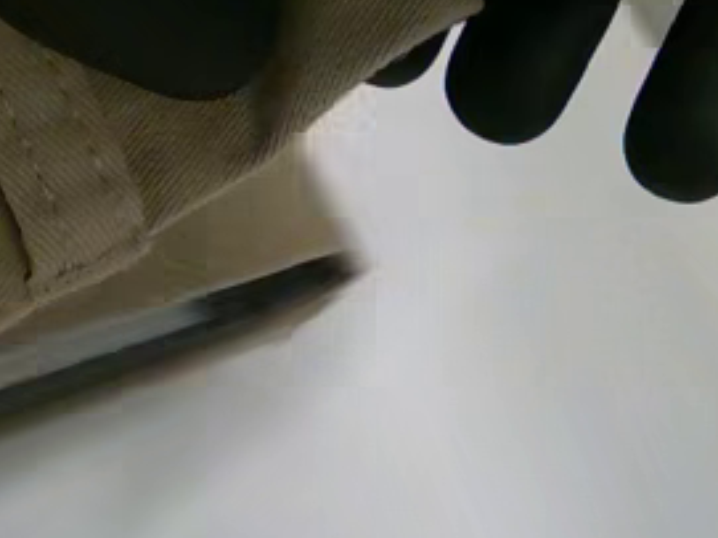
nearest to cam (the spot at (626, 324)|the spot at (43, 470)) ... the spot at (43, 470)
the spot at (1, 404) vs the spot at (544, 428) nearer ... the spot at (1, 404)
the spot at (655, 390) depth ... 0.413m
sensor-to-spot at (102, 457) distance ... 0.213m
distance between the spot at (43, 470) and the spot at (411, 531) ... 0.104m
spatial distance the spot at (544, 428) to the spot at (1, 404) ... 0.189m
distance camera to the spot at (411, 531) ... 0.271m
